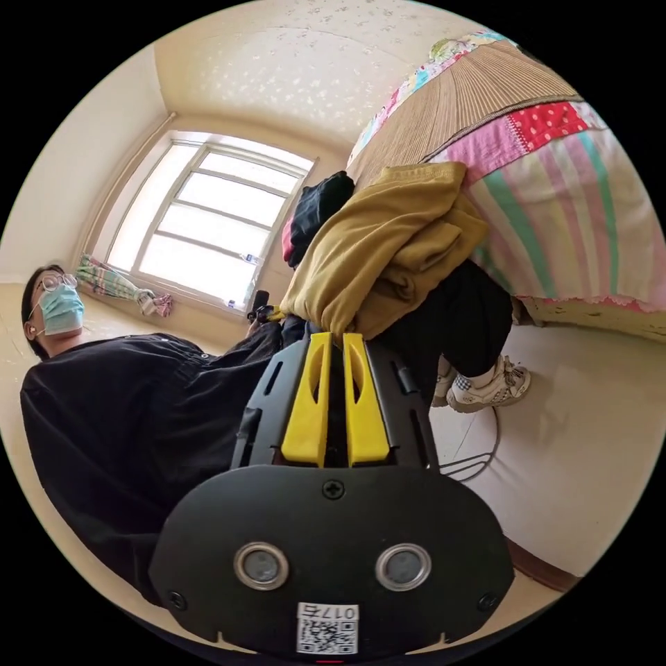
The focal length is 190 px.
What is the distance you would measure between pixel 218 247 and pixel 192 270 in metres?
0.348

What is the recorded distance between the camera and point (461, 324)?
12.07 inches

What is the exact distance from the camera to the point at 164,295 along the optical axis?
1.307 metres

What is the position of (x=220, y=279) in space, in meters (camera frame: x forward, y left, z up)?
(1.666, 1.086, 0.598)

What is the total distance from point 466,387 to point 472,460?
35.2 cm

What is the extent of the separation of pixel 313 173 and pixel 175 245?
1.613m

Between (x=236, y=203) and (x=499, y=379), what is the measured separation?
2425 mm

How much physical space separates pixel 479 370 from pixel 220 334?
5.977ft

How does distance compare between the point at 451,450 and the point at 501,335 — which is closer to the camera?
the point at 501,335

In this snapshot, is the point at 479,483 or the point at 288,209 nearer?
the point at 479,483

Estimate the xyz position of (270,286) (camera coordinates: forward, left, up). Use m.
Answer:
(1.683, 0.552, 0.495)

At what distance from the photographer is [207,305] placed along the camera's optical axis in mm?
1517

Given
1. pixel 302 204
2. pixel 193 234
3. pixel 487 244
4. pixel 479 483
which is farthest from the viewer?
pixel 193 234

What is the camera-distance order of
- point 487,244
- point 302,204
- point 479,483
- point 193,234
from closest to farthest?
point 487,244, point 479,483, point 302,204, point 193,234

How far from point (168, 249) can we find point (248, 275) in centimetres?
96.8

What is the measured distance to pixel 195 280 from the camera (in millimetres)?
1595

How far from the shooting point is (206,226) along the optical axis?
154.7 centimetres

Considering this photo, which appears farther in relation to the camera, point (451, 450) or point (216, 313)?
point (216, 313)

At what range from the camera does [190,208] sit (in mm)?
1454

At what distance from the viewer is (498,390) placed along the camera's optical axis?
415 mm

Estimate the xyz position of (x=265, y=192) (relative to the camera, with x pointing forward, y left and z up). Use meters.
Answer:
(1.657, 0.709, 1.587)

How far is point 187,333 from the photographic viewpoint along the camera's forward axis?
1487 millimetres

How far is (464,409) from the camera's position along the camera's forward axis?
458 millimetres
